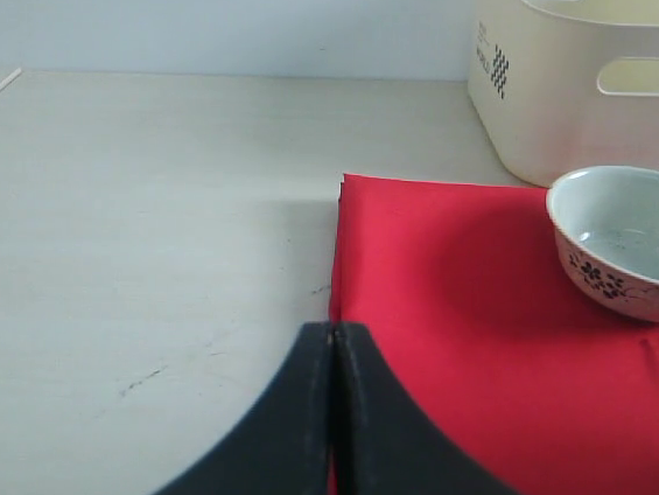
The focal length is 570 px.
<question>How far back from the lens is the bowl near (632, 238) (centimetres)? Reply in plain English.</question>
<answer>I'd estimate 37.6cm.</answer>
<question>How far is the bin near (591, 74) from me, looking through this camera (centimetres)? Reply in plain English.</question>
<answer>It's 40.0cm away.</answer>
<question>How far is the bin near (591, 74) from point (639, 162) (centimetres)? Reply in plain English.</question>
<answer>9.3cm or so.</answer>
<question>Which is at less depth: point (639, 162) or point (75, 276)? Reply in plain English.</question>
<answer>point (75, 276)</answer>
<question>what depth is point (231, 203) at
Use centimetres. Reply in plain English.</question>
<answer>About 44.8cm from the camera.</answer>
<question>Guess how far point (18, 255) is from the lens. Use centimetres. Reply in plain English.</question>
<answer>The depth is 39.8cm.</answer>
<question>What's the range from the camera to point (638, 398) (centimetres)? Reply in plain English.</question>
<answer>About 29.9cm from the camera.</answer>
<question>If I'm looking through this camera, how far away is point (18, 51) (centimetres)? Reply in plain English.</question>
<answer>Roughly 62.8cm from the viewpoint.</answer>
